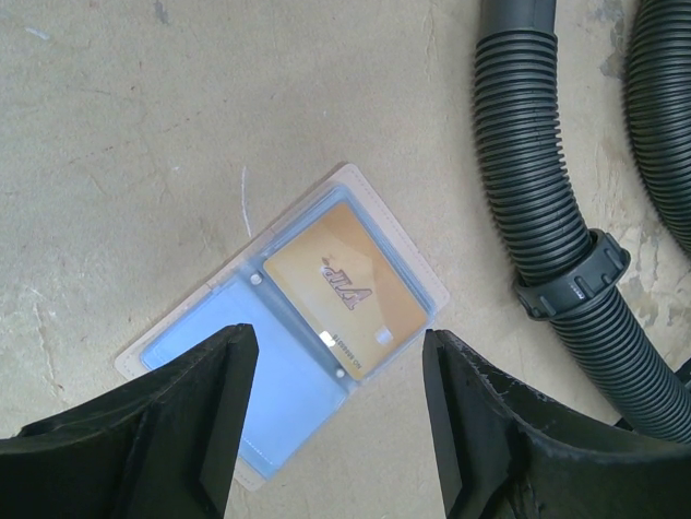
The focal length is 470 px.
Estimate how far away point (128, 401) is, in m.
0.08
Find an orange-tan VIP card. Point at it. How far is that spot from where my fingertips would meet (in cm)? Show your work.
Where the fingertips would meet: at (338, 336), depth: about 14.8 cm
Orange-tan VIP card: at (331, 272), depth: about 25.3 cm
Forward = object depth - fingertip depth = 25.3 - 14.8 = 10.5 cm
Right of the fingertips: about -0.9 cm
Down from the fingertips: about -1.7 cm
Straight-line distance = sqrt(forward^2 + right^2 + down^2) = sqrt(10.5^2 + (-0.9)^2 + (-1.7)^2) = 10.7 cm
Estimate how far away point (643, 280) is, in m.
0.37
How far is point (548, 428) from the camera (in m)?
0.07
